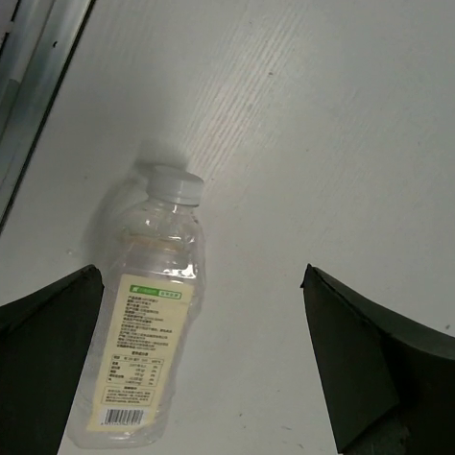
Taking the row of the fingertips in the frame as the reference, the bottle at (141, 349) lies below it.
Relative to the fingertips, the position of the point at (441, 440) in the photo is lower.
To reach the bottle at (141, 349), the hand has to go left.
